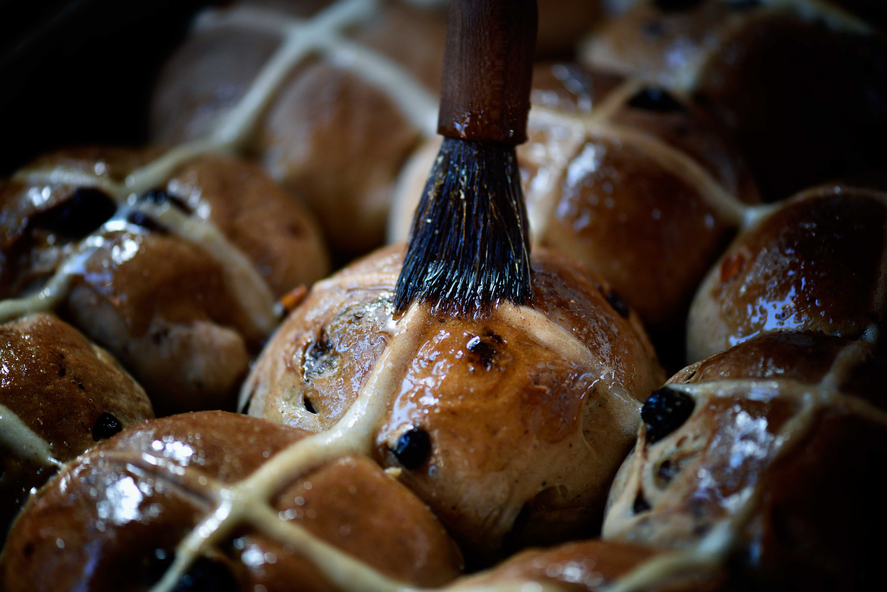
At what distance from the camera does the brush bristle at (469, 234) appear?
15.8 cm
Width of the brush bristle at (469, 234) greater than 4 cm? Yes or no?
no
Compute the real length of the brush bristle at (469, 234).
3.0 cm
